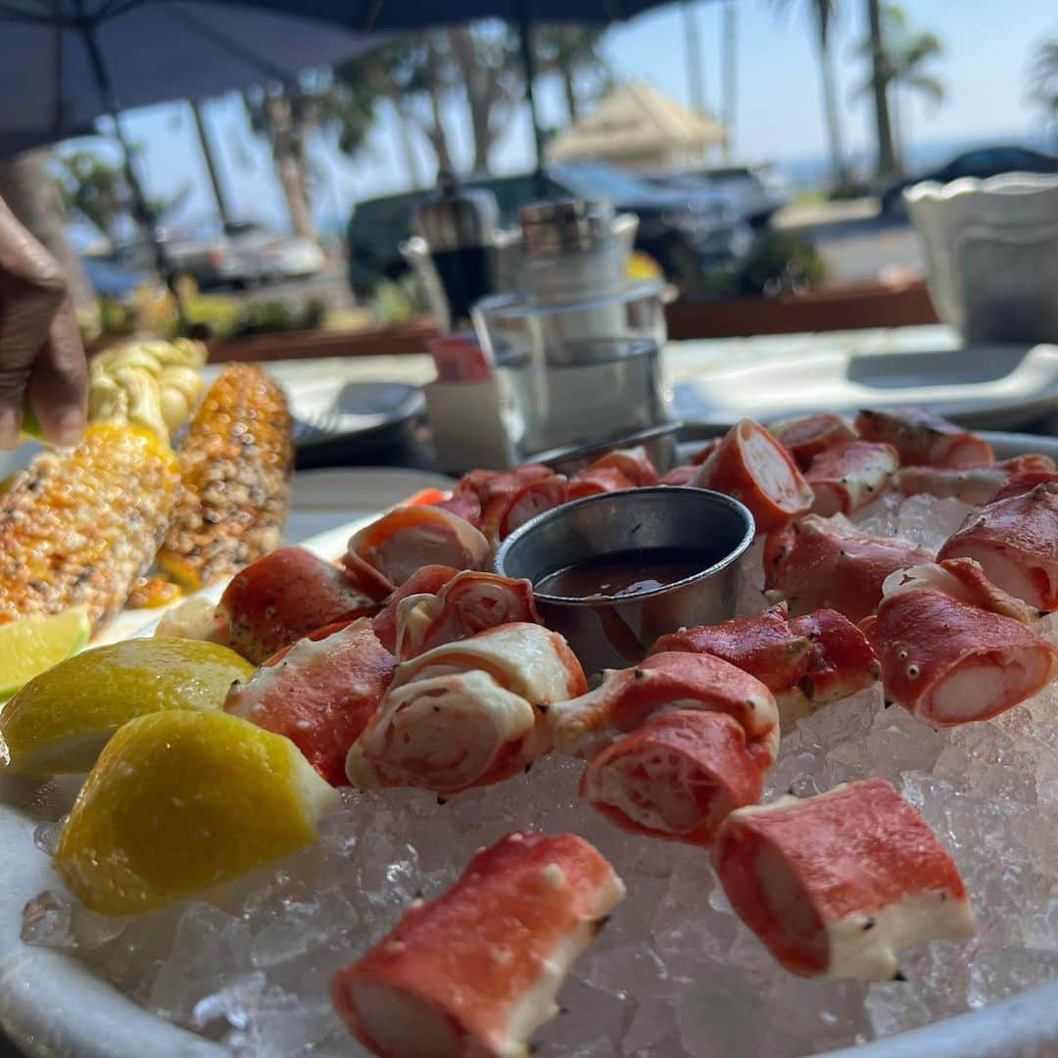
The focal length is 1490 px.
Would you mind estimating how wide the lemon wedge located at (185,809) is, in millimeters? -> 38 millimeters
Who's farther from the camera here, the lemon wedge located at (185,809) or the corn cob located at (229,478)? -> the corn cob
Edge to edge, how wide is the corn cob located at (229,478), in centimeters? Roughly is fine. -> 4 centimeters
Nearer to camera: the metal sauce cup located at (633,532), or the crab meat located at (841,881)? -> the crab meat
